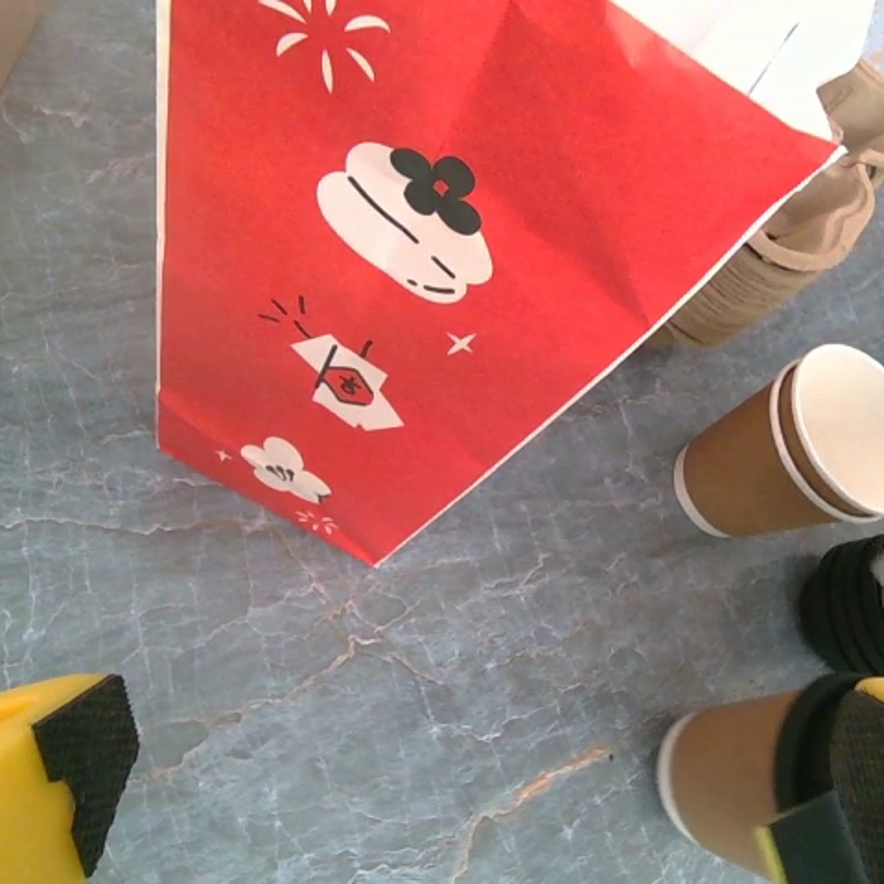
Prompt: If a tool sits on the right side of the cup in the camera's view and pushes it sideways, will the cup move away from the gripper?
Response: No

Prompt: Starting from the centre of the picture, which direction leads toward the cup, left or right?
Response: Right

